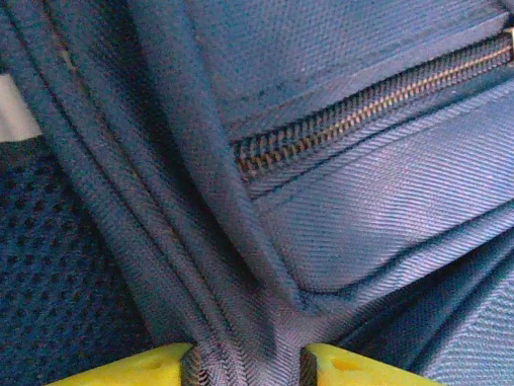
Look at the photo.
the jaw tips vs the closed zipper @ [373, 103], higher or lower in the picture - Lower.
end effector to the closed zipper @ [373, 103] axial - 2 centimetres.
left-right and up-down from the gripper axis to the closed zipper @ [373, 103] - 3 centimetres right; 6 centimetres up.
